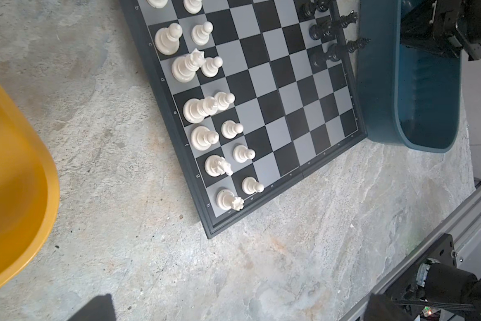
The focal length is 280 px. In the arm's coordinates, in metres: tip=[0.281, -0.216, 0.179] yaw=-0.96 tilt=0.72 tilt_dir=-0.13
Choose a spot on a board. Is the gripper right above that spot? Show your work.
Board: pixel (296, 104)
Going straight down, the gripper lands at: (134, 222)
Offset right in the picture ≈ 0.165 m
Offset up in the picture ≈ 0.108 m
Picture right, in the arm's axes = (cos(yaw), sin(yaw)) = (cos(-0.96), sin(-0.96)) = (0.574, -0.819)
Picture up, in the arm's axes = (-sin(yaw), cos(yaw)) = (0.819, 0.574)
Move = offset right × picture right + offset up × picture up = 0.165 × (0.574, -0.819) + 0.108 × (0.819, 0.574) = (0.183, -0.073) m
Target = tip + move = (0.281, -0.216) + (0.183, -0.073) = (0.464, -0.289) m
Length of the move = √(0.183² + (-0.073)²) = 0.197 m
Lined up (within 0.02 m)? 0.197 ≥ 0.02, so no
